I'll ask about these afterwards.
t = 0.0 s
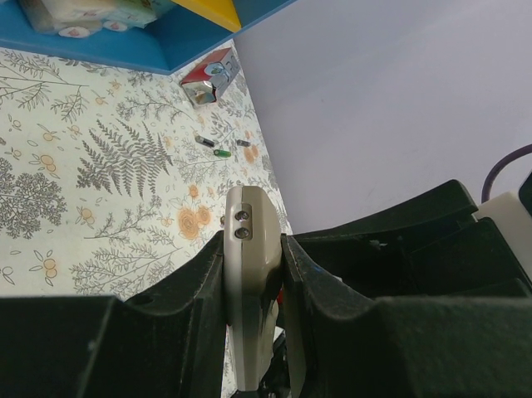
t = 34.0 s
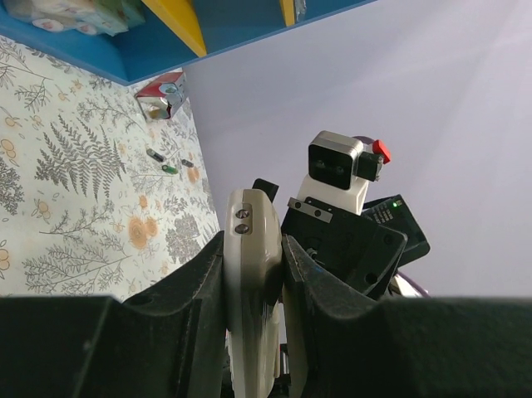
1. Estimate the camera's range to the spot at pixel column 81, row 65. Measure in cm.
~40.0 cm
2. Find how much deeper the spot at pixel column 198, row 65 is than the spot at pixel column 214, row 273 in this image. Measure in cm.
~78.3 cm
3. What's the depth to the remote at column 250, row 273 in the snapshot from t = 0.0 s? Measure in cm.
~10.6 cm
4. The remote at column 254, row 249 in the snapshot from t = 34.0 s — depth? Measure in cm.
~11.1 cm
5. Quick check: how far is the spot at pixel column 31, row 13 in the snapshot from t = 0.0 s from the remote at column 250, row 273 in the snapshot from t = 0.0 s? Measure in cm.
~34.7 cm
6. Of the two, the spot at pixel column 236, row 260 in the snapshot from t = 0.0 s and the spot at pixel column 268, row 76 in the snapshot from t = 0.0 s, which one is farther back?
the spot at pixel column 268, row 76 in the snapshot from t = 0.0 s
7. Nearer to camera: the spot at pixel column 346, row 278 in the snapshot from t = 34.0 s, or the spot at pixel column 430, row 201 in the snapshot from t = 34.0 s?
the spot at pixel column 346, row 278 in the snapshot from t = 34.0 s
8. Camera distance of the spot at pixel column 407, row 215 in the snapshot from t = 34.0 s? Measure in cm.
~31.7 cm
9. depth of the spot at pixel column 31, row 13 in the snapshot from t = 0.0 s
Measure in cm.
~29.9 cm
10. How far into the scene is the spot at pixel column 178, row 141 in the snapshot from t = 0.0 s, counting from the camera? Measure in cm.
~48.3 cm
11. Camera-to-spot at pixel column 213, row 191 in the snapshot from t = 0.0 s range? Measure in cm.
~53.0 cm
